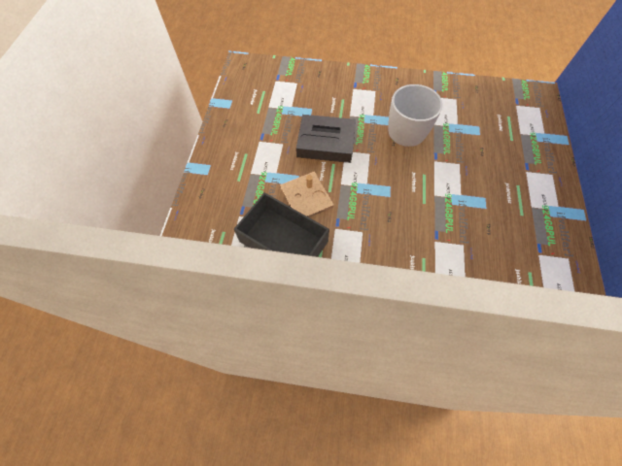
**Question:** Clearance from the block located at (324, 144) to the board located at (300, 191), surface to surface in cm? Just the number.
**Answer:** 4

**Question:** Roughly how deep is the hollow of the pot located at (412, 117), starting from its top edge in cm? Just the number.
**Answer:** 9

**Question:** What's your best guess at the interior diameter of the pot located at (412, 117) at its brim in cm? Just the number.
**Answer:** 11

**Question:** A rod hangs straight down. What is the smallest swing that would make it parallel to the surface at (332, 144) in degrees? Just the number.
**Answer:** 84

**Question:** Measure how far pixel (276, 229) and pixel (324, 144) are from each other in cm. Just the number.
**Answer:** 24

